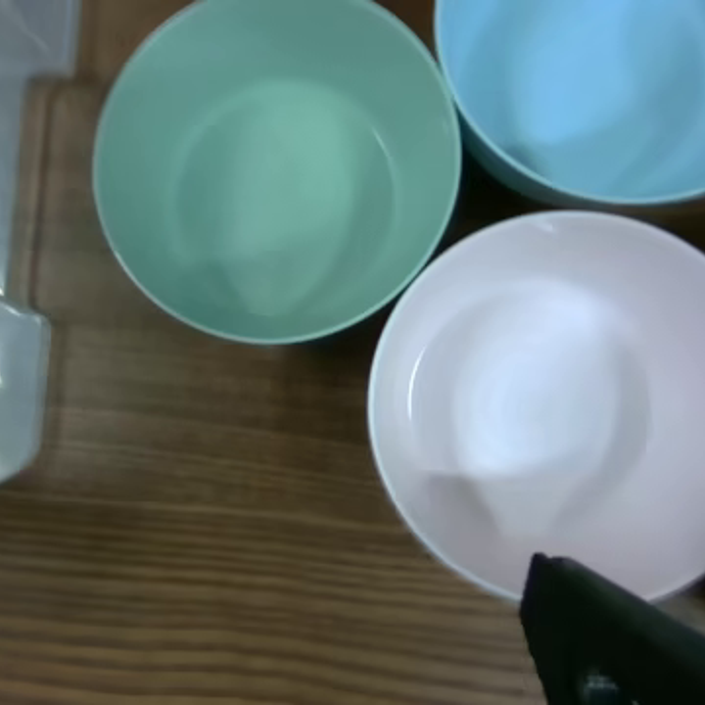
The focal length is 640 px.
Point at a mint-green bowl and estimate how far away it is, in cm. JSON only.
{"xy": [277, 167], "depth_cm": 24.9}
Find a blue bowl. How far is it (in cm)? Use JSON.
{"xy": [633, 98], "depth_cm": 23.5}
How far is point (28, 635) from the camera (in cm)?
25.1
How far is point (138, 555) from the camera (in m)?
0.25
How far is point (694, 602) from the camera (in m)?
0.23
